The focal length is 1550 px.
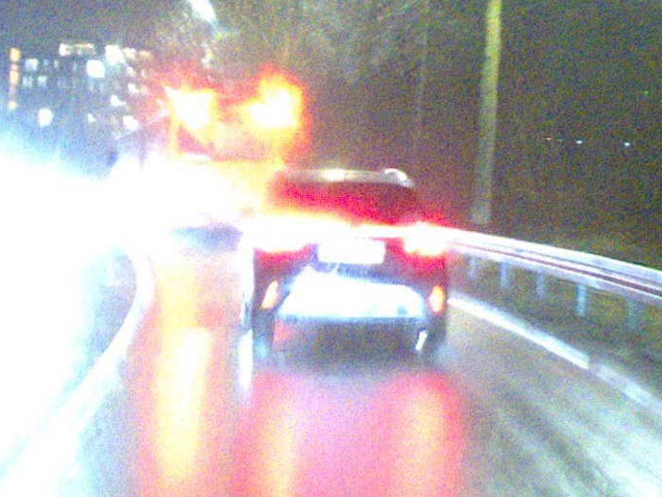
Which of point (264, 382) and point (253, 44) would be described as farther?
point (253, 44)

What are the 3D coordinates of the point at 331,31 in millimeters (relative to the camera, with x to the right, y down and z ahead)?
(2, -4896, 36600)

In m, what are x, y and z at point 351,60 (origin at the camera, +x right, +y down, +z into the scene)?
(0.48, -4.30, 37.07)

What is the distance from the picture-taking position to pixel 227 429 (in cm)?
953

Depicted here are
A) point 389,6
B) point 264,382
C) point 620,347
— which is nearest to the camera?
point 264,382

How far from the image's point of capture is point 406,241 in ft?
40.8

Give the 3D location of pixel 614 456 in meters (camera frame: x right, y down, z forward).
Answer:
(1.59, 1.11, 8.68)

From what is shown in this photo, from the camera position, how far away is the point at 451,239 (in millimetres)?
12542

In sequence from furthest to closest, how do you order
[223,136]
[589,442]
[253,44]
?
[253,44], [223,136], [589,442]

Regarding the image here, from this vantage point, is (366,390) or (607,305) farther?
(607,305)

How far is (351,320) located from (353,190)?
38.6 inches

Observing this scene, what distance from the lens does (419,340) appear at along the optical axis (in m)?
12.4

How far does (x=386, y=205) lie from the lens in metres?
12.4

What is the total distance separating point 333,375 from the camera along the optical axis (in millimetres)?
12258

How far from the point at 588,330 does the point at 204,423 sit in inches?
226

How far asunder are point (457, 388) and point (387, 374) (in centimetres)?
57

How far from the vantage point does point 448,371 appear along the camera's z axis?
41.0 ft

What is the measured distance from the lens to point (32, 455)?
28.5ft

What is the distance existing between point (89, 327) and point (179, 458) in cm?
716

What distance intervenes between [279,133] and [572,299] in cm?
1523

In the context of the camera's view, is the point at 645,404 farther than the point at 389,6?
No

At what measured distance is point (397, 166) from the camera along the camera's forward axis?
1253 centimetres

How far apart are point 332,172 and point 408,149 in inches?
24.9
